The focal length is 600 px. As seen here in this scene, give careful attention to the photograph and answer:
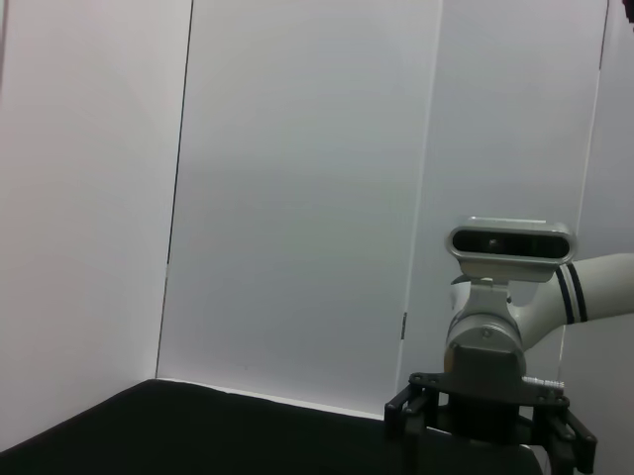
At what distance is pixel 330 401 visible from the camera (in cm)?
93.0

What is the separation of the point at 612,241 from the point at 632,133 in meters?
0.16

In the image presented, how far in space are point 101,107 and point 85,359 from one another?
0.32 metres

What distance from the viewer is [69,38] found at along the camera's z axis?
0.67 m

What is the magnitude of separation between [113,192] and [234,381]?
352mm

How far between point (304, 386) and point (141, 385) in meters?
0.25

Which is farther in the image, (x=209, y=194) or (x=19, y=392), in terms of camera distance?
(x=209, y=194)

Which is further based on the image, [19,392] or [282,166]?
[282,166]

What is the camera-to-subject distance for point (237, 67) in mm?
914

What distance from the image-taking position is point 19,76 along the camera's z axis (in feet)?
1.96

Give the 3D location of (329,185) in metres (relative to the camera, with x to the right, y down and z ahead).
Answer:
(0.029, -0.083, 0.908)

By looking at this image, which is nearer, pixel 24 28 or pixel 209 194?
pixel 24 28

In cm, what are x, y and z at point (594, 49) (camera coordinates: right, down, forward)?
(40.9, -27.5, 87.8)

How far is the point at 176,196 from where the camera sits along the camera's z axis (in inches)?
37.01

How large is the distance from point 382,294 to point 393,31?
38.8 cm

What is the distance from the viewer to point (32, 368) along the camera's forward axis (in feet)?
2.18

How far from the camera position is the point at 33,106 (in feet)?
2.04

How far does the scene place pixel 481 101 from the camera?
2.934ft

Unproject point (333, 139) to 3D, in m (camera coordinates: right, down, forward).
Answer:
(0.034, -0.152, 0.902)

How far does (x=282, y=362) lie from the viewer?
3.063ft

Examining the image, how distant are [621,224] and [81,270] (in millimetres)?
751
